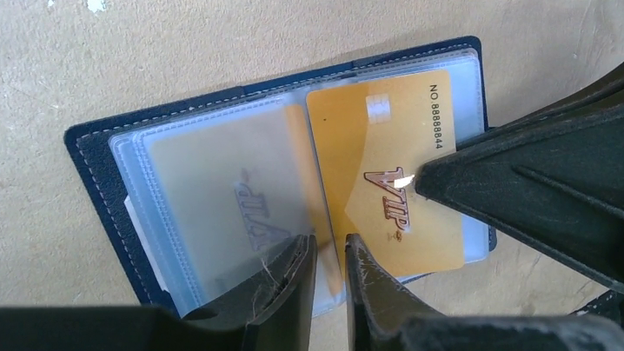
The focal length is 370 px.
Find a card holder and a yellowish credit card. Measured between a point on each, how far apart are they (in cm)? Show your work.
Card holder: pixel (109, 168), depth ≈ 12.1 cm
Yellowish credit card: pixel (380, 119), depth ≈ 14.0 cm
Difference across the image ≈ 9.2 cm
Depth difference = 14.0 − 12.1 = 1.9 cm
Straight-line distance = √(difference across the image² + depth difference²) = √(9.2² + 1.9²) = 9.4 cm
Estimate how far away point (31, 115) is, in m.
0.11
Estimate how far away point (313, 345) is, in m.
0.18
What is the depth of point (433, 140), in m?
0.14
